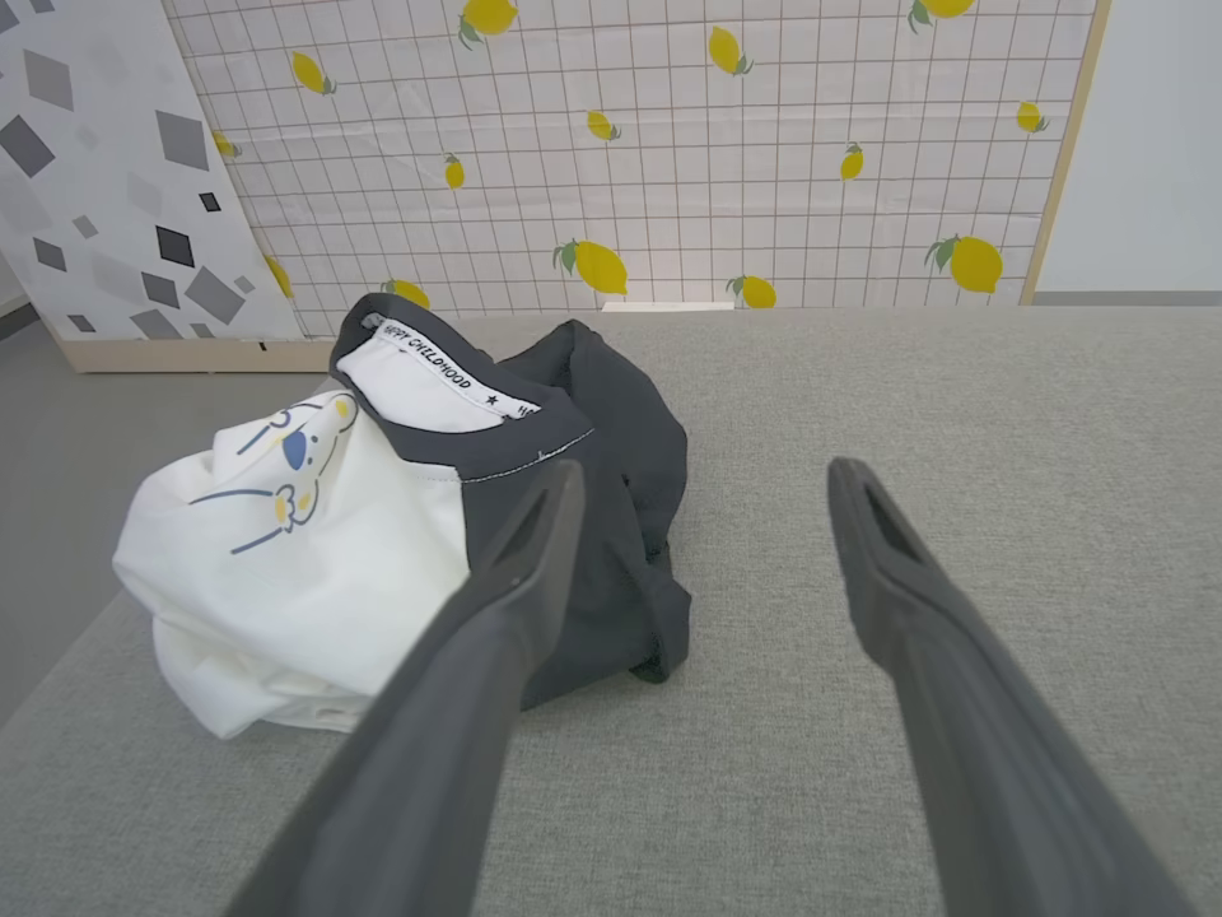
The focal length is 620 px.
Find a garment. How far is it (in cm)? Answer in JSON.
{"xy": [306, 533], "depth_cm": 21.1}
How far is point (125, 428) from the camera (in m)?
1.036
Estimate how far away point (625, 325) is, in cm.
47.7
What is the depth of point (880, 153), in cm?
85.9
